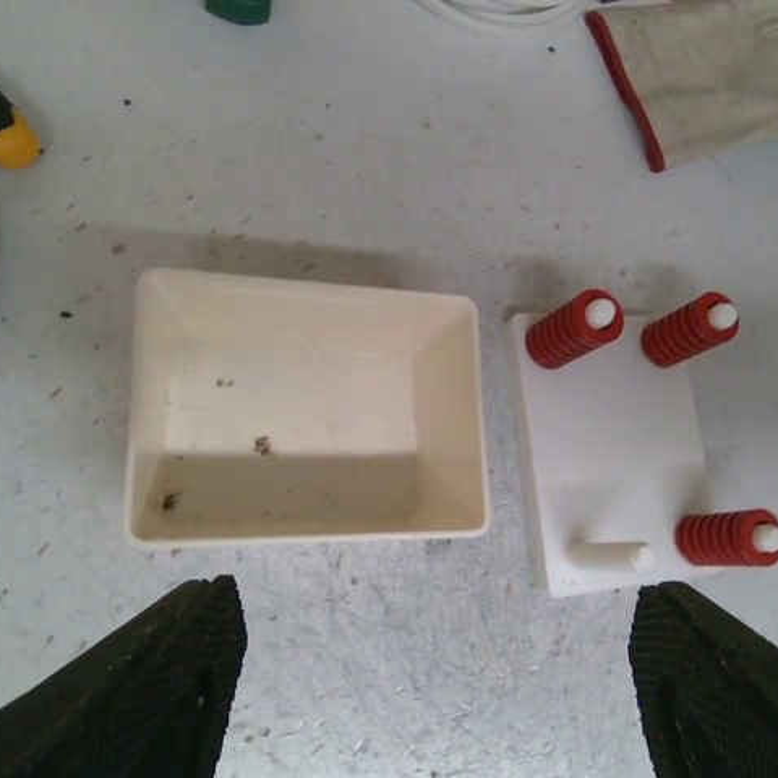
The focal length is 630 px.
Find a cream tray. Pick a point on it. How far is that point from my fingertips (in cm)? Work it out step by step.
Where the fingertips would meet: at (444, 618), depth ≈ 9.5 cm
Cream tray: at (465, 406), depth ≈ 29.2 cm
Ahead = object depth - fingertip depth = 29.2 - 9.5 = 19.7 cm
Right of the fingertips ≈ 1.1 cm
Down from the fingertips ≈ -2.9 cm
Straight-line distance = sqrt(ahead^2 + right^2 + down^2) = sqrt(19.7^2 + 1.1^2 + (-2.9)^2) = 19.9 cm
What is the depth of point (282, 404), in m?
0.321
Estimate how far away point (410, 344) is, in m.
0.332
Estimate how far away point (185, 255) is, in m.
0.325
